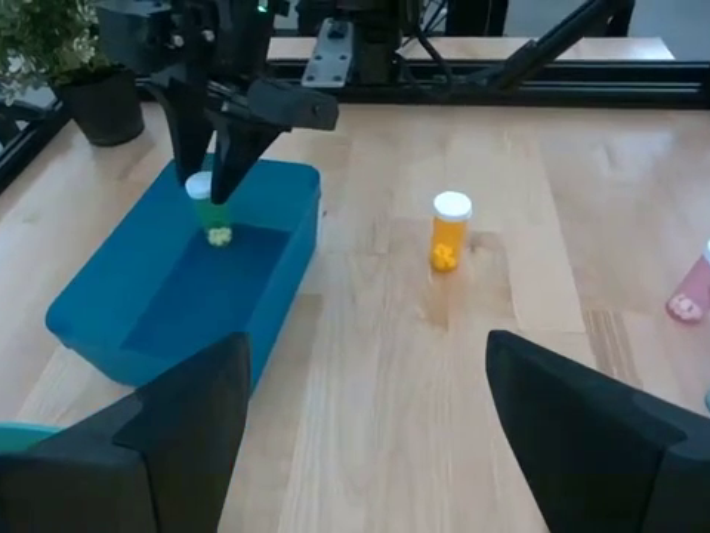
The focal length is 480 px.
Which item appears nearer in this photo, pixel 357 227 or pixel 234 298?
pixel 234 298

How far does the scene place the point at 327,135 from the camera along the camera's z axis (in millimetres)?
512

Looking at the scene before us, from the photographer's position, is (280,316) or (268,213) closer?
(280,316)

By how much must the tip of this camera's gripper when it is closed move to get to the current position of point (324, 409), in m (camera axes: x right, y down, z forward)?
(-0.023, 0.070, 0.192)

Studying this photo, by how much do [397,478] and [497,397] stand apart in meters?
0.19

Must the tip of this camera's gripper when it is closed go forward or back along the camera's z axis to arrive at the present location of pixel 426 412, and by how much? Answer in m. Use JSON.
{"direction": "forward", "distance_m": 0.189}

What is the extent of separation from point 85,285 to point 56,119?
344mm

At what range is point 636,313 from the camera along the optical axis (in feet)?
1.14

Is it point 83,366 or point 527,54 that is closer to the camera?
point 83,366

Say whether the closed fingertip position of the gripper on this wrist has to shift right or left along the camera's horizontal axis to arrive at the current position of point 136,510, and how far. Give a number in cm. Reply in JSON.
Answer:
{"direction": "left", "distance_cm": 3.0}

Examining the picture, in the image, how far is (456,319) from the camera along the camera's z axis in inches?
13.68

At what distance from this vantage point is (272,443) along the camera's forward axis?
0.941 feet

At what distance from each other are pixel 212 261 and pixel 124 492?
0.35 meters

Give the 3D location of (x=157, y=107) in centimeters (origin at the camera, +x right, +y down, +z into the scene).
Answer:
(-23.9, -19.2, 56.5)

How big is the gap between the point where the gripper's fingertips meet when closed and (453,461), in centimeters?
19.9

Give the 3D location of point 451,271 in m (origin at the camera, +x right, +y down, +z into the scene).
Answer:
(0.075, 0.004, 0.377)

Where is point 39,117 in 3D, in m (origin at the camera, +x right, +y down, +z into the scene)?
(-0.353, -0.166, 0.513)

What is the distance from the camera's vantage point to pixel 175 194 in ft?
1.25

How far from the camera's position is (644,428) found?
0.07m

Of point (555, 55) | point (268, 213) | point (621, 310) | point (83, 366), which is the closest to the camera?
point (83, 366)

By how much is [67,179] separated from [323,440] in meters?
0.39

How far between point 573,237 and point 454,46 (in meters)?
0.36

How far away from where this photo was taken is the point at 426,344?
1.093 feet

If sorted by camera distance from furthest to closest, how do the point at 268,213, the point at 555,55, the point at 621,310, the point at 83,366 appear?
the point at 555,55, the point at 268,213, the point at 621,310, the point at 83,366

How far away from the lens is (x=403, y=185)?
45.1 centimetres

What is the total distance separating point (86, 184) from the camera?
467 mm

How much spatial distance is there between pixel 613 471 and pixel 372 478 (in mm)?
225
